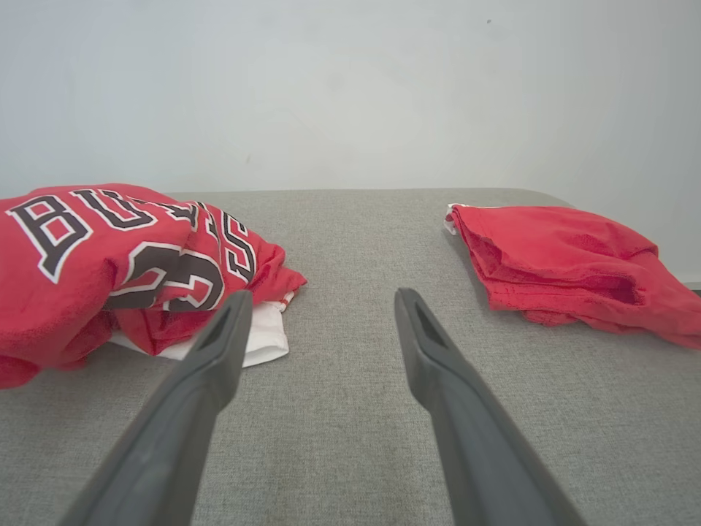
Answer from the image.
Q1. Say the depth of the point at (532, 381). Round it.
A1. 0.22 m

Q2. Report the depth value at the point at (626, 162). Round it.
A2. 0.67 m

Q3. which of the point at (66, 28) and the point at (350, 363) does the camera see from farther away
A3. the point at (66, 28)

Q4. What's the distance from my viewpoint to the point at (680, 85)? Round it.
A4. 0.61 m

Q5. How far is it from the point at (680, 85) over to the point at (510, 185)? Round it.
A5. 0.30 m

